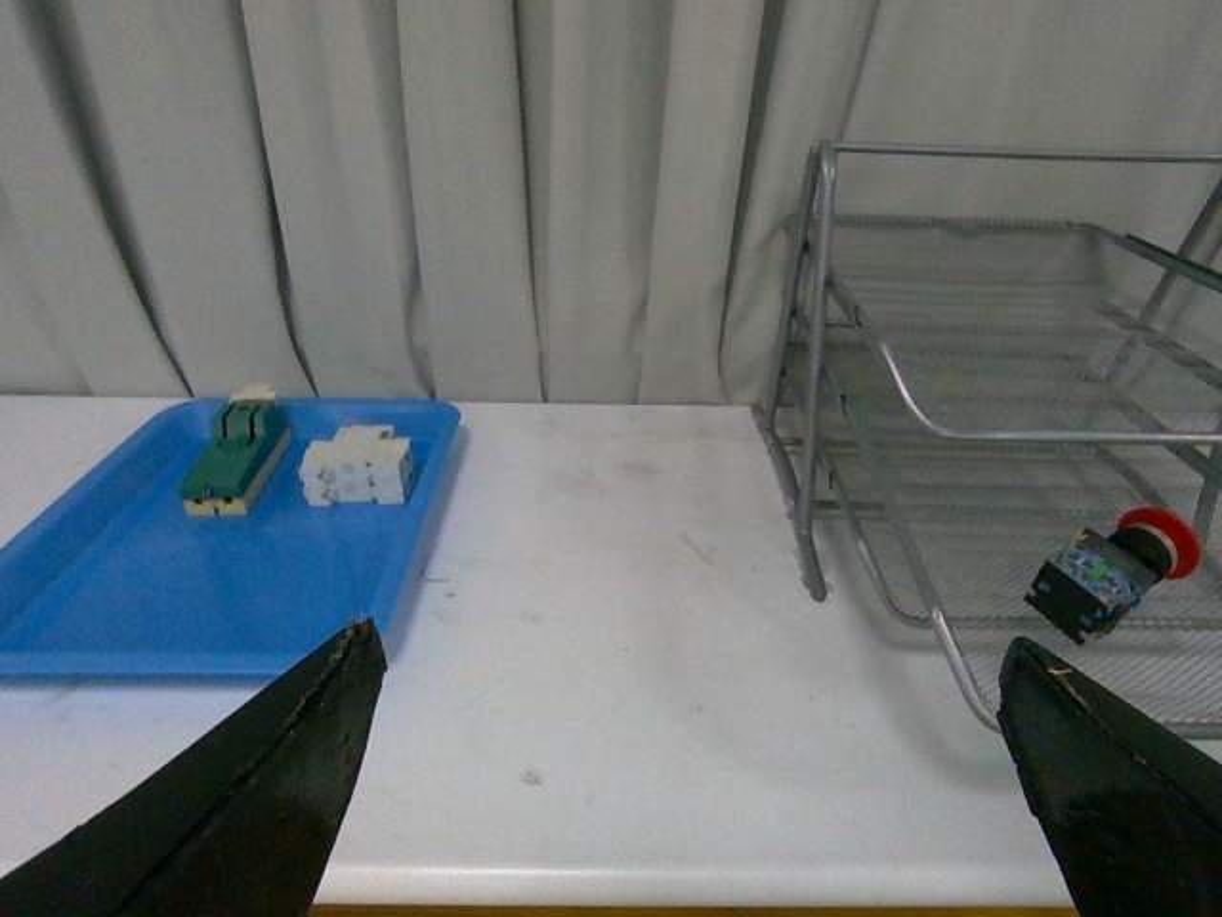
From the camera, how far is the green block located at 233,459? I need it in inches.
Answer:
Depth: 23.1 in.
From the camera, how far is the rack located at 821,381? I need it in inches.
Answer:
Depth: 20.0 in.
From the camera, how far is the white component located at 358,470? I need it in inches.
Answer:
Depth: 22.4 in.
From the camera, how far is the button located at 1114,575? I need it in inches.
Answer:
Depth: 13.7 in.
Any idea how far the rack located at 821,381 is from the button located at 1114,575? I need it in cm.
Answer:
I get 21.4 cm.
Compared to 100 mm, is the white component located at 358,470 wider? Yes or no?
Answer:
No
